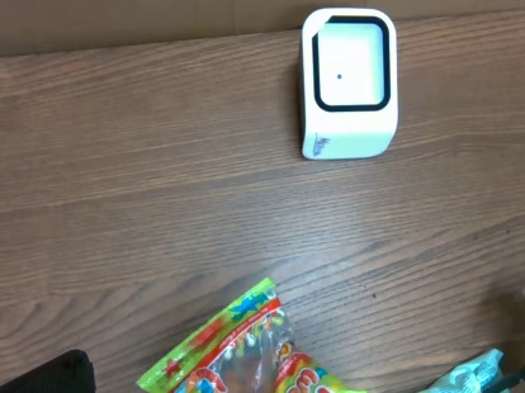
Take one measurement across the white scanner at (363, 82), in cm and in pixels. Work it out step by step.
True size ≈ 8.9 cm
Edge pixels: (302, 84), (397, 82)
Size in the image = √((397 − 302)² + (84 − 82)²) = 95 px
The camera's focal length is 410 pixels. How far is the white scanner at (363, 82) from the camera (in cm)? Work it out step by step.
Distance = focal length × true size / size in the image = 410 × 8.9 / 95 = 38.4 cm
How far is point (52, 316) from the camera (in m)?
0.37
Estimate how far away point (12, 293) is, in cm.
36.9
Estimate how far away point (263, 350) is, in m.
0.35
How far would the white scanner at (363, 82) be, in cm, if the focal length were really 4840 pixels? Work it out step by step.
Distance = focal length × true size / size in the image = 4840 × 8.9 / 95 = 453.4 cm
